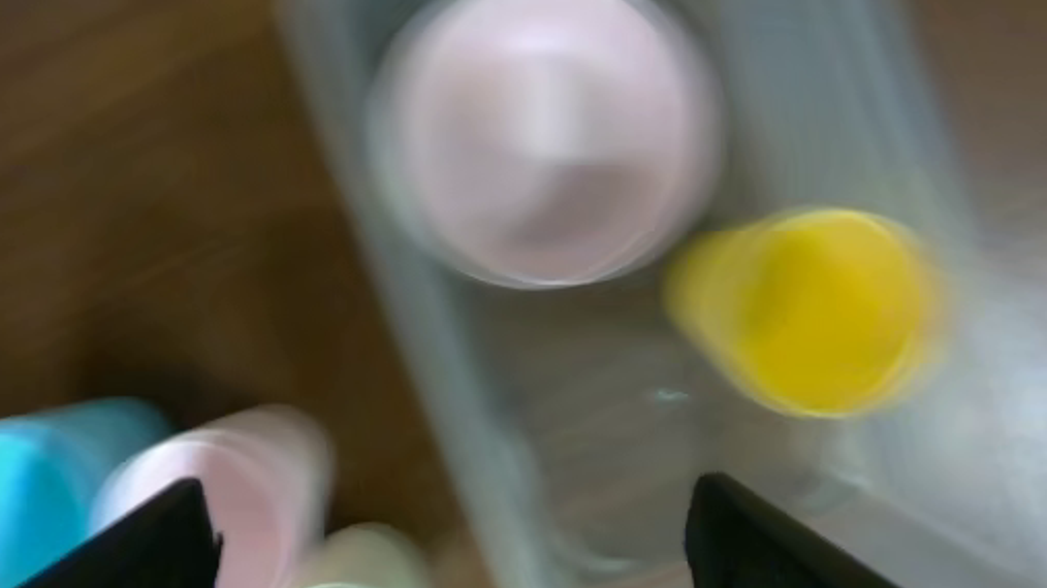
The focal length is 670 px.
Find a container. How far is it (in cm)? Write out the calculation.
Position in the image: (587, 413)
Endpoints: (416, 380), (965, 205)
Size in pixels = sqrt((965 - 416)^2 + (380 - 205)^2) = 576 px
Real size ≈ 27.9 cm
Distance from the camera = focal length * real size / size in pixels = 670 * 27.9 / 576 = 32.5 cm
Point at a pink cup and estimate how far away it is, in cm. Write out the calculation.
Position in the image: (257, 454)
Endpoints: (169, 440), (301, 562)
Size in pixels = sqrt((301 - 169)^2 + (562 - 440)^2) = 180 px
Real size ≈ 7.0 cm
Distance from the camera = focal length * real size / size in pixels = 670 * 7.0 / 180 = 26.1 cm
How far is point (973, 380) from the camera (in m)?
0.32
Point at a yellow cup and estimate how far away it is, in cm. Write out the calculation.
Position in the image: (802, 296)
Endpoints: (781, 218), (832, 416)
Size in pixels = sqrt((832 - 781)^2 + (416 - 218)^2) = 204 px
Real size ≈ 7.2 cm
Distance from the camera = focal length * real size / size in pixels = 670 * 7.2 / 204 = 23.6 cm
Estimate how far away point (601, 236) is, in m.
0.27
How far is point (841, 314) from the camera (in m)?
0.23
